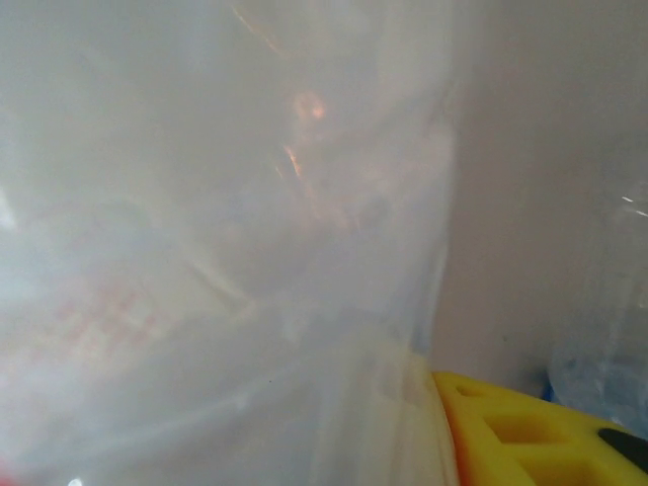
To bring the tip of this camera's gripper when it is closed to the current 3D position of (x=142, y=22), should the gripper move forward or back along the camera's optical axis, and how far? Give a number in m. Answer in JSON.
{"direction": "back", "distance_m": 0.018}

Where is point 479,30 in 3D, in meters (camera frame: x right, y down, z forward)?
(0.034, -0.047, 0.088)

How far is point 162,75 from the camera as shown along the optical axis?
7.7 cm

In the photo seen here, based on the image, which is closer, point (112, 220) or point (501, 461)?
point (501, 461)

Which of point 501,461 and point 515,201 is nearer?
point 501,461

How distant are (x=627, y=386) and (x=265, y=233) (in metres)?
0.138

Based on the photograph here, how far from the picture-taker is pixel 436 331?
0.354 feet

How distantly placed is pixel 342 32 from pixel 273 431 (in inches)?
3.96

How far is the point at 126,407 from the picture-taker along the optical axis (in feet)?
0.326

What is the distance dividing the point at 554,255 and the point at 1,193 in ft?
0.430

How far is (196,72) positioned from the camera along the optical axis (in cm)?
7.7

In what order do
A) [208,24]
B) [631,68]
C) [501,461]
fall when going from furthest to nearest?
[631,68] > [208,24] > [501,461]

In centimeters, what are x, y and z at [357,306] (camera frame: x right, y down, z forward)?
(0.8, 1.6, 10.1)

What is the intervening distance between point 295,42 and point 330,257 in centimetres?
4.8

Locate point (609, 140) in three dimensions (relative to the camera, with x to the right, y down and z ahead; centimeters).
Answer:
(7.4, -2.7, 10.3)

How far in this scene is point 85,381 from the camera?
95mm

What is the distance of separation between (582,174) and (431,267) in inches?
1.89

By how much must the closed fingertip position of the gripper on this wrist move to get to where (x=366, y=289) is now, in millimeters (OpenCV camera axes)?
(9, -23, 6)

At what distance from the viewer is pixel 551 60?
0.093m

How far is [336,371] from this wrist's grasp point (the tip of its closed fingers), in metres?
0.011

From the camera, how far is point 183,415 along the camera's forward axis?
0.071m

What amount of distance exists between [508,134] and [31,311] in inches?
4.62

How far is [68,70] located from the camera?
2.99 inches

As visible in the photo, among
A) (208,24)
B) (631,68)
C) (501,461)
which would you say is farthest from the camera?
(631,68)

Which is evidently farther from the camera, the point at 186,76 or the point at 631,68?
the point at 631,68

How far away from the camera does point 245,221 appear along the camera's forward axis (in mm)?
90

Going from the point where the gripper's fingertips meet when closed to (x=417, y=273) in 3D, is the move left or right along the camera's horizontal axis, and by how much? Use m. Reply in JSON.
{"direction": "right", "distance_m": 0.022}
